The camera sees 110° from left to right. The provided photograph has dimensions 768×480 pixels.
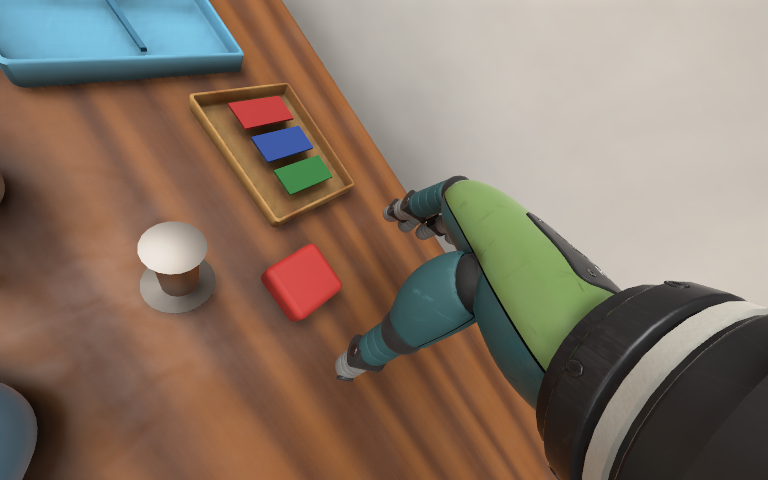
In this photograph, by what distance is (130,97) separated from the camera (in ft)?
0.716

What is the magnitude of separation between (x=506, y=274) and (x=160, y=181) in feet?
0.838

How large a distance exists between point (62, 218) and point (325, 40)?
67.3cm

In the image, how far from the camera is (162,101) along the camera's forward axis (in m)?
0.231

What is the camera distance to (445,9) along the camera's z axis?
0.469 metres

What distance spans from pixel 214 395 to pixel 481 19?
60.4 centimetres

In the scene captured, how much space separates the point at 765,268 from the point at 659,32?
35.3cm

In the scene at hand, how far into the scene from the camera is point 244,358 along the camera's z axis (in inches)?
8.15

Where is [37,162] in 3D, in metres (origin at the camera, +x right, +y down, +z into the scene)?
(-0.227, -0.051, 0.177)

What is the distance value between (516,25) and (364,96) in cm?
34.9

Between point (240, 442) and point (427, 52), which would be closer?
point (240, 442)

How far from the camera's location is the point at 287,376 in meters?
0.219

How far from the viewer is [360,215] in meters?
0.311

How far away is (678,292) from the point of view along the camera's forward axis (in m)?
0.057

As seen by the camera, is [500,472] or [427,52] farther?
[427,52]

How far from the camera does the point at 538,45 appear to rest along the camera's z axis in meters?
0.415

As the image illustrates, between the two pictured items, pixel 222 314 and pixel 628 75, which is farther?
pixel 628 75

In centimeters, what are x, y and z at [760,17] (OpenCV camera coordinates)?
(40.5, -23.9, 29.1)

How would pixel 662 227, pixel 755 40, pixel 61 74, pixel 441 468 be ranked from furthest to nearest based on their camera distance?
pixel 662 227 → pixel 755 40 → pixel 441 468 → pixel 61 74

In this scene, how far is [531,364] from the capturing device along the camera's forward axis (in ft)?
0.225

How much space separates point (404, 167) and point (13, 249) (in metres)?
0.619

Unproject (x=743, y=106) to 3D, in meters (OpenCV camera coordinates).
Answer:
(0.431, -0.160, 0.324)

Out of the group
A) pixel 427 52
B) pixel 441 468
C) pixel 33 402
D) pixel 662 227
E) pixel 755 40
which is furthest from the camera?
pixel 427 52
